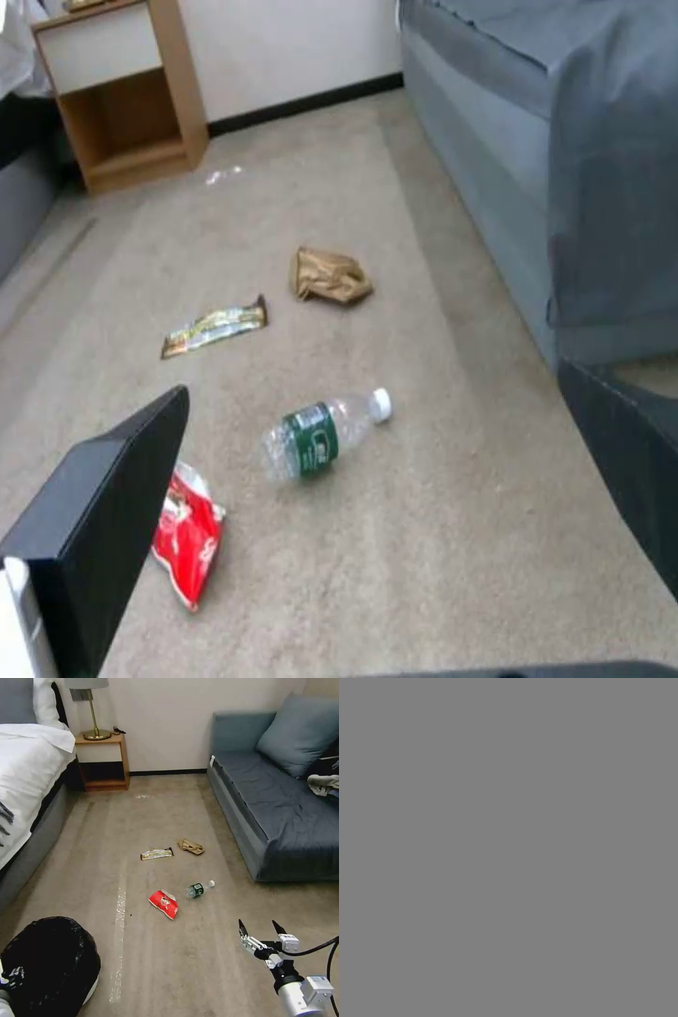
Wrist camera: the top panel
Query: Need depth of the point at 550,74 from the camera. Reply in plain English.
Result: It's 45.3 cm away.
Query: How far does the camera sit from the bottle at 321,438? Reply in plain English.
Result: Roughly 56.6 cm.
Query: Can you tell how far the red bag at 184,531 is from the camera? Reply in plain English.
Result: I'd estimate 52.6 cm.
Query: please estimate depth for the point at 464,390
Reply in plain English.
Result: Somewhere near 65.2 cm.
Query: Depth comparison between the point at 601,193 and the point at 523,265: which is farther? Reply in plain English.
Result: Looks like the point at 523,265.
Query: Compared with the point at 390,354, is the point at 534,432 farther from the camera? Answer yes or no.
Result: No.
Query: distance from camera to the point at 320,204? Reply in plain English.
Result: I'd say 121.3 cm.
